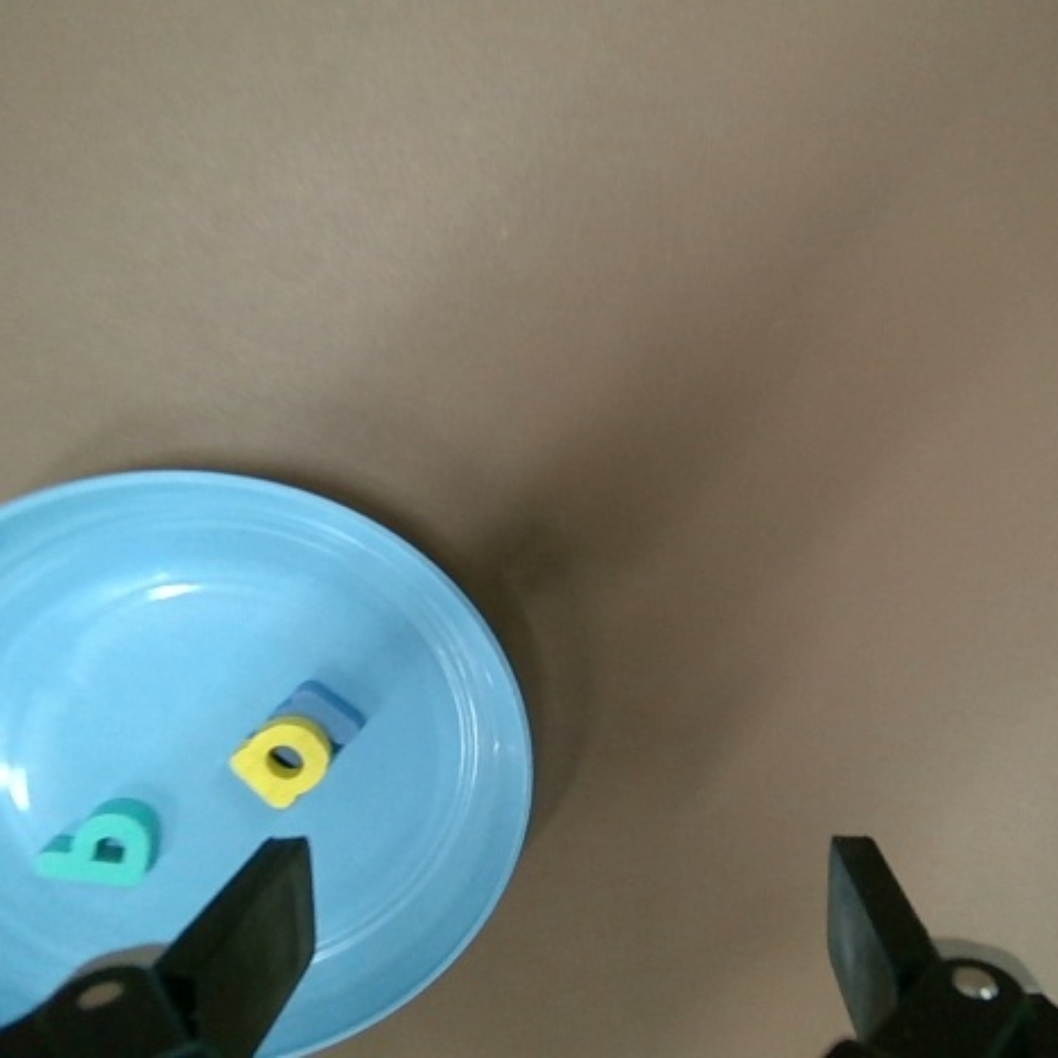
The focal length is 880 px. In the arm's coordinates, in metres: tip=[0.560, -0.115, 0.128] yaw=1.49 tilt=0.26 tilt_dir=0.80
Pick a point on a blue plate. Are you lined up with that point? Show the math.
Blue plate: at (102, 634)
Where the gripper would land: (514, 613)
Error right in the picture ≈ -0.125 m
Error up in the picture ≈ 0.007 m (measured in the arm's xy plane; from this camera angle, the point appears below the landing spot)
Picture right, in the arm's axes = (cos(yaw), sin(yaw)) = (cos(1.49), sin(1.49)) = (0.081, 0.997)
Picture up, in the arm's axes = (-sin(yaw), cos(yaw)) = (-0.997, 0.081)
Move = error right × picture right + error up × picture up = -0.125 × (0.081, 0.997) + 0.007 × (-0.997, 0.081) = (-0.017, -0.124) m
Goal = tip + move = (0.560, -0.115) + (-0.017, -0.124) = (0.543, -0.239) m
Length of the move = √((-0.017)² + (-0.124)²) = 0.125 m
Lined up (within 0.02 m)? 0.125 ≥ 0.02, so no
